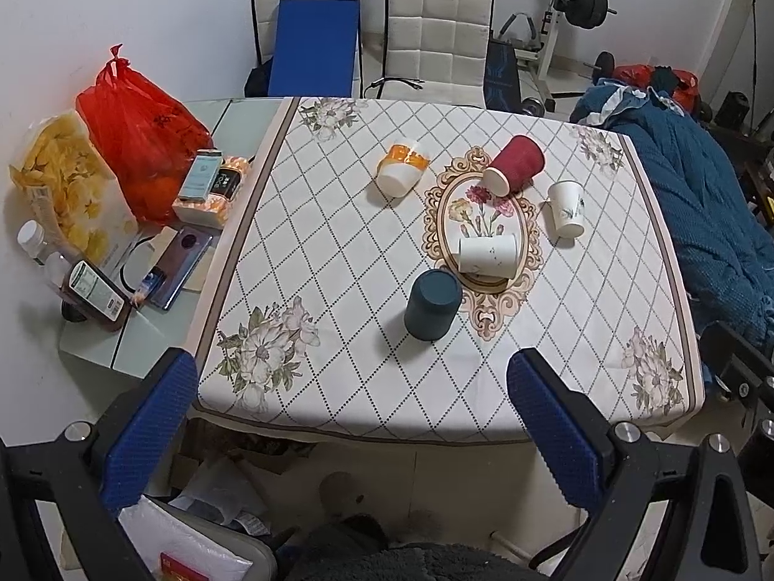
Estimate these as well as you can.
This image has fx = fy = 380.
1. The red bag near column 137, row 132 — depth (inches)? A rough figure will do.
23 inches.
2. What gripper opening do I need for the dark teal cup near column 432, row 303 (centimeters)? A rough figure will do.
6 centimeters.
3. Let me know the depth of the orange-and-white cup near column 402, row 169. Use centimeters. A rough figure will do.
63 centimeters.
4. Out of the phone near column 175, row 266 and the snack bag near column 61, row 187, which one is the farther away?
The phone.
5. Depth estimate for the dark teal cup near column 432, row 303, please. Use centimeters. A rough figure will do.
45 centimeters.
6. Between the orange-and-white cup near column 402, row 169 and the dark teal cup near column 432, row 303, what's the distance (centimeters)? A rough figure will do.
27 centimeters.
